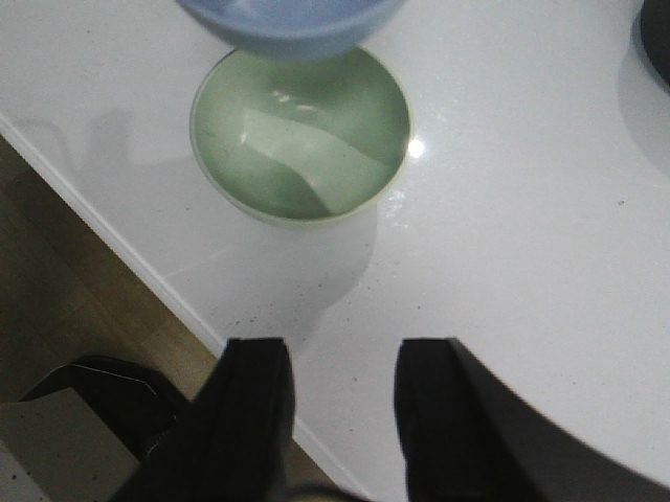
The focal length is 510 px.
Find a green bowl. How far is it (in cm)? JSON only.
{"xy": [300, 141], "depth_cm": 35.3}
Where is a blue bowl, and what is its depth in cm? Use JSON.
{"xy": [306, 36], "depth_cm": 21.0}
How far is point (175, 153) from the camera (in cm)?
36.2
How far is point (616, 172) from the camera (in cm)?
37.7
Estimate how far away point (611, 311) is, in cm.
34.0
